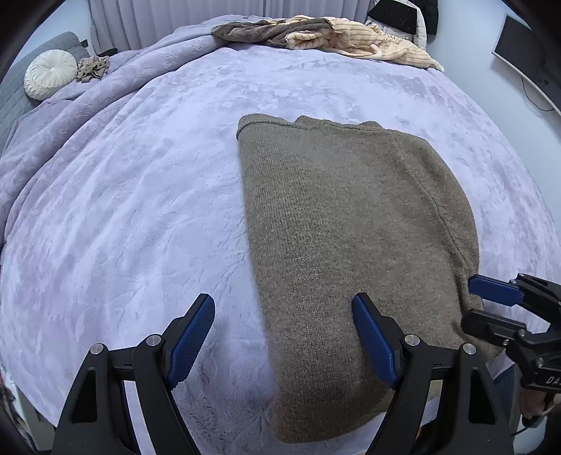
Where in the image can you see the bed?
(122, 209)

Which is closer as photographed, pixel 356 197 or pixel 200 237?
pixel 356 197

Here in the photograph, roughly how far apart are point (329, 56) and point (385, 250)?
0.508 m

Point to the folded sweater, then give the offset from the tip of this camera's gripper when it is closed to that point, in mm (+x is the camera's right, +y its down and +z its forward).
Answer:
(344, 228), offset (41, -42, 8)

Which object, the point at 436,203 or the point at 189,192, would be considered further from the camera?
the point at 189,192

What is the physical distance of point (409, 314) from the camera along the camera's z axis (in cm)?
11.4

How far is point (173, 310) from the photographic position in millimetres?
146

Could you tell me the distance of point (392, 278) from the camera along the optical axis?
0.126m

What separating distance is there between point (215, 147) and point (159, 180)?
77 millimetres

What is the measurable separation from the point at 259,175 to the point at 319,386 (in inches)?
5.89

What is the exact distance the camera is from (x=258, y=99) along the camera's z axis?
0.945 ft

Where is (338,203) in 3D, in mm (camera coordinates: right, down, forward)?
(40, -26, 149)

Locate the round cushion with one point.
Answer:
[50,73]

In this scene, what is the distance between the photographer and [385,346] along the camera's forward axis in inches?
2.78

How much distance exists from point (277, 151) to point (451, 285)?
0.178 meters

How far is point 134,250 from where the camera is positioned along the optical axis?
168 mm

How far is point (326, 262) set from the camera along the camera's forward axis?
127 millimetres

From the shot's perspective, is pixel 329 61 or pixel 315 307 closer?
pixel 315 307

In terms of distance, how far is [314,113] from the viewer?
0.273 meters

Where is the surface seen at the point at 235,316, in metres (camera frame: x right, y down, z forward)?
(-0.034, 0.055, 0.147)
